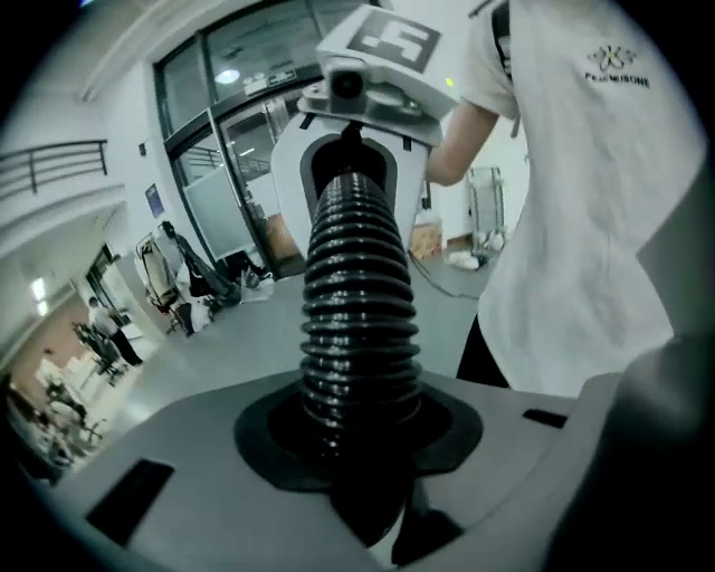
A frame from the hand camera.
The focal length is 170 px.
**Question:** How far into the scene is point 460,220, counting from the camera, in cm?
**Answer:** ~214.0cm

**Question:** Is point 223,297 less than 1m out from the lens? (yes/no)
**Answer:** no

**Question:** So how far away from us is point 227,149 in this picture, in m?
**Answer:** ~1.525m

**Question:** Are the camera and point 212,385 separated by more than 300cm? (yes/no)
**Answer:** no

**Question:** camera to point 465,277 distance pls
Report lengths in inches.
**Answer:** ~66.1in

